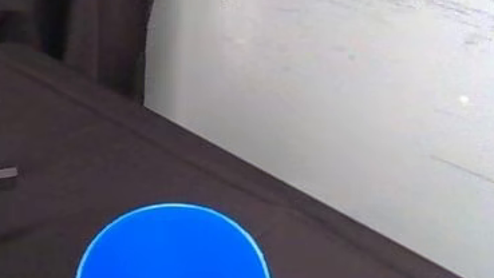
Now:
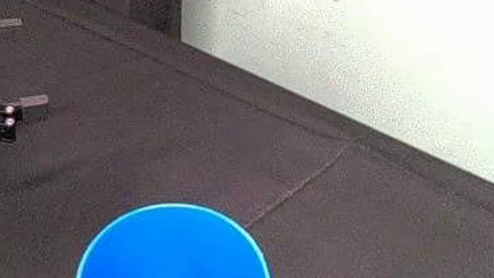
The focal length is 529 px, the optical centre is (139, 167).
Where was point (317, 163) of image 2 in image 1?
[258, 226]
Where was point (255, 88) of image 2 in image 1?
[207, 154]
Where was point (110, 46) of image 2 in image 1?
[77, 108]
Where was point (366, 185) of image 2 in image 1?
[299, 247]
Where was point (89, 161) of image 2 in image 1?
[53, 220]
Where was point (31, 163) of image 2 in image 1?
[0, 221]
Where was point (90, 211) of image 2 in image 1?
[53, 268]
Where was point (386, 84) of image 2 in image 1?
[330, 147]
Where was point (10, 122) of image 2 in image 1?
out of view
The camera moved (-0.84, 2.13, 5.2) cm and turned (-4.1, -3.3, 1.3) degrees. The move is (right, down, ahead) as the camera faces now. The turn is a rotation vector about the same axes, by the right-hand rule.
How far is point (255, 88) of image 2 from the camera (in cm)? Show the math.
In image 1: (207, 154)
Lens distortion: small
Corrected for the turn = (207, 154) rotated by (4.1, 3.3, -1.3) degrees = (238, 114)
Parallax in y = 114 − 88 = 26 px
Pixels from centre = 114 − 167 = -53 px
Depth = (focal length × move down − pixels from centre × move ahead) / parallax = (529 × 2.13 − (-53) × 5.2) / 26 = (1126.77 − (-275.6)) / 26 = 1402.37 / 26 = 53.9 cm
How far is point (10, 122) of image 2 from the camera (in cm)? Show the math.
In image 1: out of view, so can't triangulate
Depth by eye ≈ 33.5 cm
